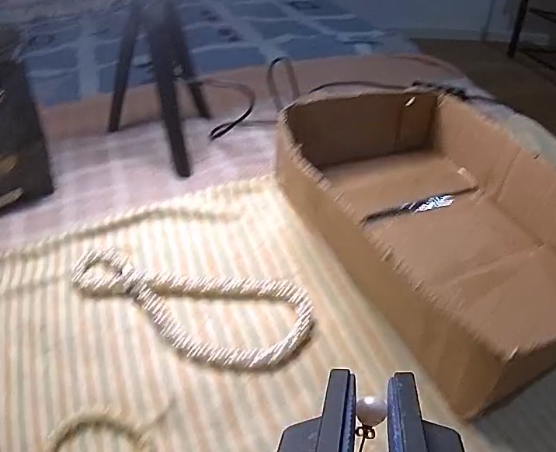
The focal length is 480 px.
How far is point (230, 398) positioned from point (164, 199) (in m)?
0.19

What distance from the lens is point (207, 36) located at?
2.673ft

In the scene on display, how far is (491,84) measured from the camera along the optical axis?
157.3cm

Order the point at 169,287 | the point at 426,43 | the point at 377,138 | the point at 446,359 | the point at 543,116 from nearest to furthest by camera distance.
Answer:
the point at 446,359, the point at 169,287, the point at 377,138, the point at 543,116, the point at 426,43

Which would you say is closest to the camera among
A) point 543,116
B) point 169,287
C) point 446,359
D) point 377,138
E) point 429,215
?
point 446,359

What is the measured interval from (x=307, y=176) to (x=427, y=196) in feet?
0.41

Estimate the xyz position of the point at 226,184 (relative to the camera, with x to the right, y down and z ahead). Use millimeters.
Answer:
(-44, -35, 403)

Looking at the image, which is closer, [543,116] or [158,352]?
[158,352]

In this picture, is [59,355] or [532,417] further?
[59,355]

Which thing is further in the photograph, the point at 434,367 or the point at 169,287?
the point at 169,287

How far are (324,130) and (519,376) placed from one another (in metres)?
0.26

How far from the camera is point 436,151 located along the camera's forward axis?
436 millimetres

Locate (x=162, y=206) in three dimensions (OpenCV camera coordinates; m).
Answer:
(-0.089, -0.015, 0.363)

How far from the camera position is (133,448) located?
0.22 m

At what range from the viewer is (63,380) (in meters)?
0.25

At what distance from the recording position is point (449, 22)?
1.97 metres

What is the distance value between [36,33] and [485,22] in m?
1.96

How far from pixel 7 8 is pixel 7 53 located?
80.1 cm

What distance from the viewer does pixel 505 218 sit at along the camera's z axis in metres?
0.36

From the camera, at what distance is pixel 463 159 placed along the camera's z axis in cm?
40.8

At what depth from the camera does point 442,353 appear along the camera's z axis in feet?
0.74

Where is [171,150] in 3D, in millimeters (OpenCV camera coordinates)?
(-99, -69, 428)

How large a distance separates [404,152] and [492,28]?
2.04 m
